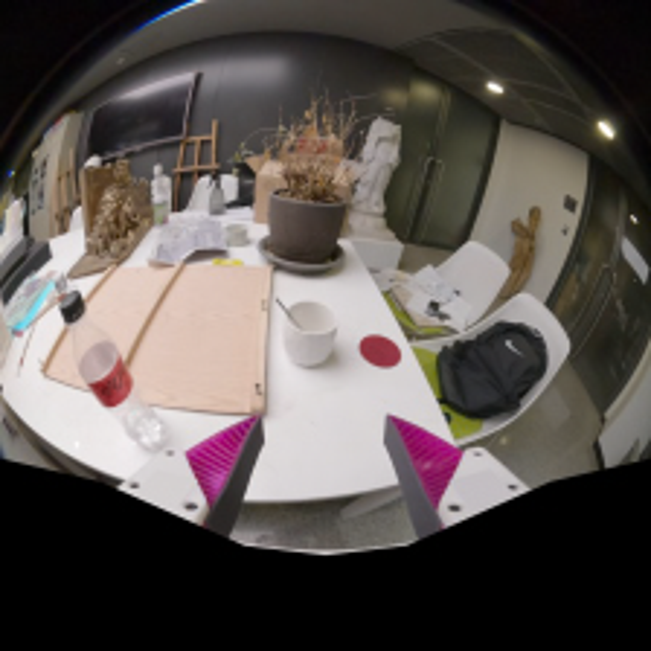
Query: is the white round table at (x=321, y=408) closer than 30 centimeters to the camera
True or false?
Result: false
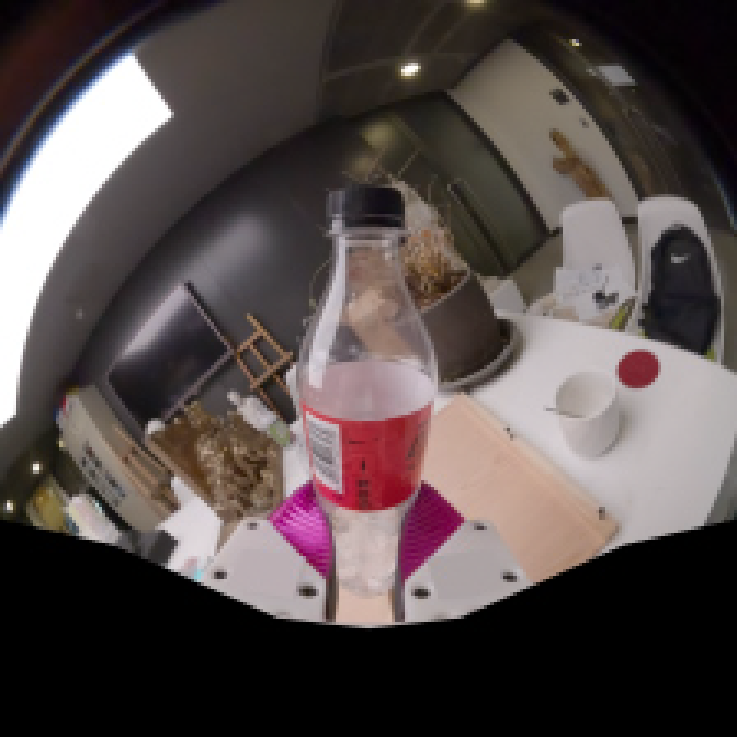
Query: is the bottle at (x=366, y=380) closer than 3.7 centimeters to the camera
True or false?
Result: false
